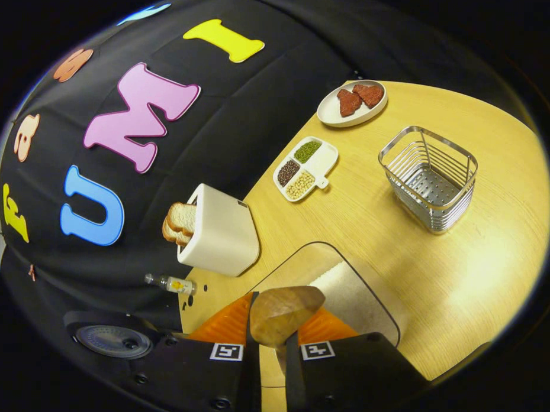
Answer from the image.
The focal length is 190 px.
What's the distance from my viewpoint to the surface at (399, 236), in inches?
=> The surface at (399, 236) sits about 8.7 in away.
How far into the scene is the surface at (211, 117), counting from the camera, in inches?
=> Around 20.7 in.
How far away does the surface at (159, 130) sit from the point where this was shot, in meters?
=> I'd estimate 0.470 m.
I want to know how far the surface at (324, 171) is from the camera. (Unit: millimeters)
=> 374 mm from the camera.
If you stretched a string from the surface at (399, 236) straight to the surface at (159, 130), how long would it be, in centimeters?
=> ~66.9 cm
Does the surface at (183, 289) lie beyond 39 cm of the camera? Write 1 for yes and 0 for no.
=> 1
